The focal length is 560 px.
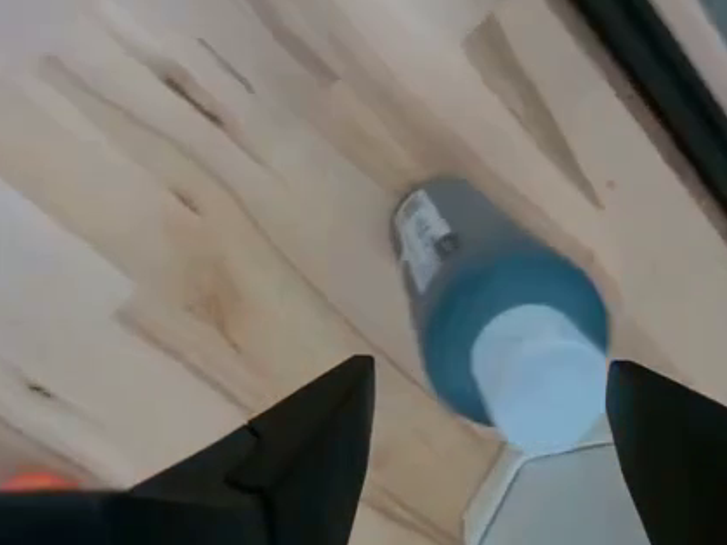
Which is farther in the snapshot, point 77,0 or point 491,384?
point 77,0

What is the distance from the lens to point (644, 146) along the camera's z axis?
0.26m

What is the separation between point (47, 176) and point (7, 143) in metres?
0.02

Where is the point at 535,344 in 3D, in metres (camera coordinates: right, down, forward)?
(0.033, 0.014, 0.105)

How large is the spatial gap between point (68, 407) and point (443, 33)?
0.25 meters

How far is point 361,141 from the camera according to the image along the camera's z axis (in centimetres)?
25.8

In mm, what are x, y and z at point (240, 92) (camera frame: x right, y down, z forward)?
(-51, -76, 251)

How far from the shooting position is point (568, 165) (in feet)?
0.86

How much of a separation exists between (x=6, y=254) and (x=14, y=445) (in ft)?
0.32

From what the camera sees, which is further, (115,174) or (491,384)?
(115,174)

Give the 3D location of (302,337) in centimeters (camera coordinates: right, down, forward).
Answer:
(-2.9, 3.2, 28.5)

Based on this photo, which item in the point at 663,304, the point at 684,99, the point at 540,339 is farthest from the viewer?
the point at 663,304

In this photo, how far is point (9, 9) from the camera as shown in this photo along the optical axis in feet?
0.79

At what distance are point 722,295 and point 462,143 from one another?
0.550 ft

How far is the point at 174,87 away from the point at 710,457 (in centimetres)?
24.3

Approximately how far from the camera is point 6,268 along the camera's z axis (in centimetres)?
27.2

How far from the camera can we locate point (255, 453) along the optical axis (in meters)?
0.07

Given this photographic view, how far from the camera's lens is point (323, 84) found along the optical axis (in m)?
0.25

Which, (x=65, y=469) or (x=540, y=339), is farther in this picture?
(x=65, y=469)

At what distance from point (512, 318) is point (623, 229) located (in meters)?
0.19

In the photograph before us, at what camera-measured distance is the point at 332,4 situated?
24.1cm

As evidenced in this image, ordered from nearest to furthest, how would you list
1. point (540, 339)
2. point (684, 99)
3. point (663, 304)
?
point (540, 339)
point (684, 99)
point (663, 304)

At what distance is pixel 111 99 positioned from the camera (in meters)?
0.25
